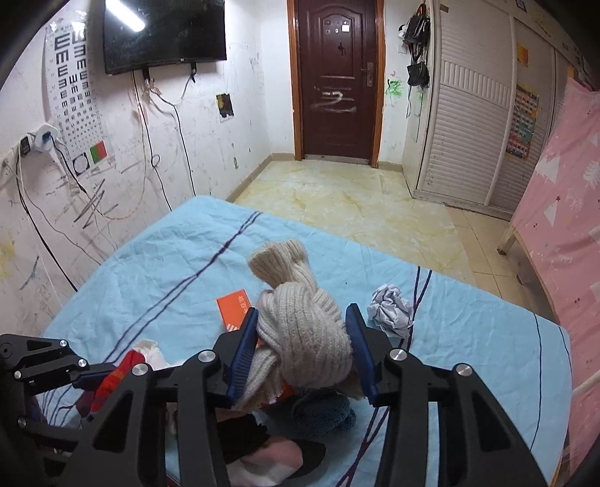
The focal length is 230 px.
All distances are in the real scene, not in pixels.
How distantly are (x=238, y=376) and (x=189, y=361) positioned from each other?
0.019m

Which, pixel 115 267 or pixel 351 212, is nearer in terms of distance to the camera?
pixel 115 267

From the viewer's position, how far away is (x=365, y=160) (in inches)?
89.13

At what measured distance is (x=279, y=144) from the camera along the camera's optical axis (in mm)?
2327

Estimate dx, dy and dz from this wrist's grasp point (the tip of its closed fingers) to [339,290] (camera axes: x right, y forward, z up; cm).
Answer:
(3.2, 6.9, 0.5)

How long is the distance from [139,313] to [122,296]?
0.133 ft

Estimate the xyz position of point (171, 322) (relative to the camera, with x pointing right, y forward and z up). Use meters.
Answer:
(-0.115, 0.174, -0.059)

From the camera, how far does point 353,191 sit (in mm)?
1857

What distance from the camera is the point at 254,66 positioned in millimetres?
1563

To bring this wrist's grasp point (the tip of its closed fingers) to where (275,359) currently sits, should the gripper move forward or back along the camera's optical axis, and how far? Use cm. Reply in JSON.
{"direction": "back", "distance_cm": 3.2}

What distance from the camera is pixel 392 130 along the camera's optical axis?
1.942m

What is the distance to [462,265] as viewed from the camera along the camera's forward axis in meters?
1.206

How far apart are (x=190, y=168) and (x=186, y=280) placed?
124.1 cm

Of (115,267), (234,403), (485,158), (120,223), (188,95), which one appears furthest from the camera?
(485,158)

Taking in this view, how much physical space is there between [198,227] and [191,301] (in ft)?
0.366

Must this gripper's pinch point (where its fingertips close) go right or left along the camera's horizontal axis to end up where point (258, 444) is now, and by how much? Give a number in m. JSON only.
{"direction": "left", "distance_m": 0.023}

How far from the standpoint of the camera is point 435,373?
6.7cm

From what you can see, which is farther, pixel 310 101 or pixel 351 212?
pixel 310 101

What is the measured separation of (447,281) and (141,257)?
0.345 metres

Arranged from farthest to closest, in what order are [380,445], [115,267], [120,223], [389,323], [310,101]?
[310,101]
[120,223]
[115,267]
[389,323]
[380,445]

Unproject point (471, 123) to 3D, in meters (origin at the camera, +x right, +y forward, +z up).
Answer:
(1.308, 1.183, 1.010)

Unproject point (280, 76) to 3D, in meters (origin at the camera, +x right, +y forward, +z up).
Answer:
(-0.207, 1.769, 1.776)

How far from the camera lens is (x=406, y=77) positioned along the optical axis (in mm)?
1500

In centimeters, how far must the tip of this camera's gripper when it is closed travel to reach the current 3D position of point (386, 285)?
8.2

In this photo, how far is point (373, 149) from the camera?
2.120 meters

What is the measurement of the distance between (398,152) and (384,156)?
15.5 centimetres

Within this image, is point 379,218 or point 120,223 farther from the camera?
point 379,218
